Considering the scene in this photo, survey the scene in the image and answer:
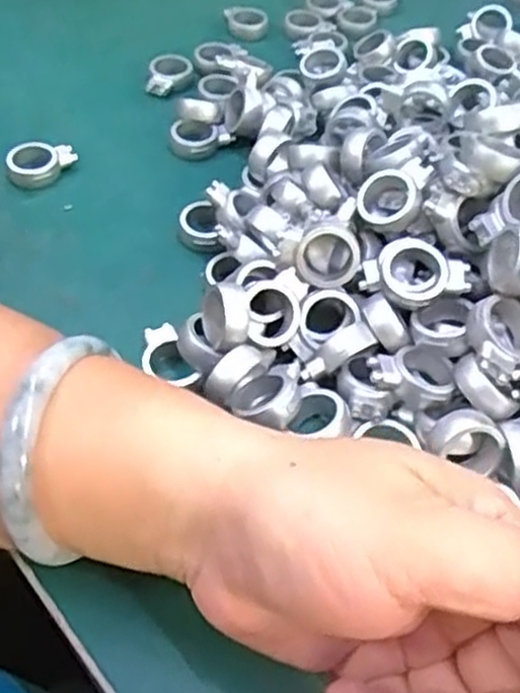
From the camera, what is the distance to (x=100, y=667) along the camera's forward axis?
0.770ft

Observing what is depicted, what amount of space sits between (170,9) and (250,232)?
23.6 cm

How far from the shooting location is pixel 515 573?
17.2 centimetres

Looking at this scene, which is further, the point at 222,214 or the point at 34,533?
the point at 222,214

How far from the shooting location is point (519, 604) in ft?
0.57

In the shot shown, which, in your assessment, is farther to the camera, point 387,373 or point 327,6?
point 327,6

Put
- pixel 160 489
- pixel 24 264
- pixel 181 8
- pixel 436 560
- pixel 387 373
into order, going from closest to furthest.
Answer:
pixel 436 560
pixel 160 489
pixel 387 373
pixel 24 264
pixel 181 8

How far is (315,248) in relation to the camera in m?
0.30

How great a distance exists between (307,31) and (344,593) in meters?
0.38

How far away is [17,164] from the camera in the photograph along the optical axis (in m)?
0.36

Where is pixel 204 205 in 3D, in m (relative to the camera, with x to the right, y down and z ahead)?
(-0.027, -0.067, 0.349)

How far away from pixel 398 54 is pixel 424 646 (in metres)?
0.35

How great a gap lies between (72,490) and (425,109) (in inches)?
9.87

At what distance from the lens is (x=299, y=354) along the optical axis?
0.30 m

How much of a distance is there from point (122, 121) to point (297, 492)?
280 millimetres

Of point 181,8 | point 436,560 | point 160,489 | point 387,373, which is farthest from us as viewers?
point 181,8

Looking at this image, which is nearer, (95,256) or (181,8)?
(95,256)

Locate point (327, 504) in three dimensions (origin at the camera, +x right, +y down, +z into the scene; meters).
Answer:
(0.016, 0.037, 0.182)

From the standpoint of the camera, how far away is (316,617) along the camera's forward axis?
0.603 ft

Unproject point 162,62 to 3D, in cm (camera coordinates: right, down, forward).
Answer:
(-5.7, -16.7, 42.2)

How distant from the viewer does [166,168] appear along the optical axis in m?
0.38

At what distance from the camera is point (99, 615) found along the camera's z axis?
243 millimetres

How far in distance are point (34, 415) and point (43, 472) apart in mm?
16
